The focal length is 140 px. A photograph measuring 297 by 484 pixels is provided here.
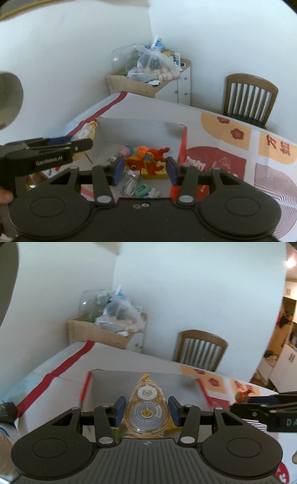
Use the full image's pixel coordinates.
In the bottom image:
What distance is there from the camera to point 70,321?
23.92 inches

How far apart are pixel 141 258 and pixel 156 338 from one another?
72.2 centimetres

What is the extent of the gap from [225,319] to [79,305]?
109.9cm

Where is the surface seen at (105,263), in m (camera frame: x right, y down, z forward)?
(-0.303, -0.737, 0.767)

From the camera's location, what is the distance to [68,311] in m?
0.610

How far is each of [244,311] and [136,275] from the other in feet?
3.220

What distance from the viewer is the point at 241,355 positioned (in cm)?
114.4

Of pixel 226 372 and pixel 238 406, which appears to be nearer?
pixel 238 406

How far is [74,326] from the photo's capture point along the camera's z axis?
2.032 ft

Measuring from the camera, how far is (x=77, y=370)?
46.1 cm

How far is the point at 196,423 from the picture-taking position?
76 millimetres

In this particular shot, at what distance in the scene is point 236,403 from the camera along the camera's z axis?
14.0 cm

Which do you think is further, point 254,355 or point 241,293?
point 254,355

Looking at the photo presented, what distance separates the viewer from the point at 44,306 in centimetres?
43.5

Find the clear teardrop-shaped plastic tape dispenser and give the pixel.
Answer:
(146,412)

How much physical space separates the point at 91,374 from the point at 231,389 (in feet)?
1.791

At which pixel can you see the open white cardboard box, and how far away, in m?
(130, 383), 0.339 m

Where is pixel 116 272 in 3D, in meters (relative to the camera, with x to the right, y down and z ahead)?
(-0.262, -0.792, 0.966)

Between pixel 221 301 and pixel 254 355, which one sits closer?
pixel 221 301
